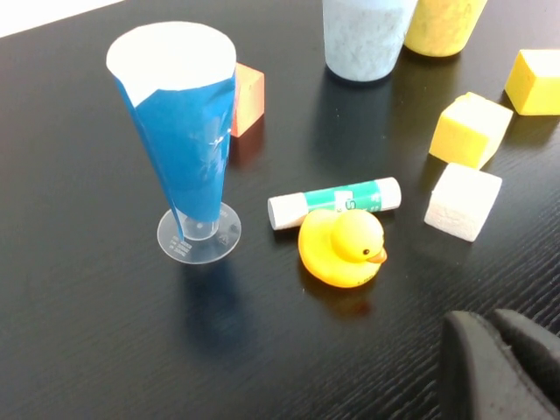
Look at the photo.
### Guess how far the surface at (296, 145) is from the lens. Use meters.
approximately 0.401 meters

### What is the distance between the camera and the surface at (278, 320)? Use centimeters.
approximately 29.8 centimeters

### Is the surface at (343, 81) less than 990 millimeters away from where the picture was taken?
yes

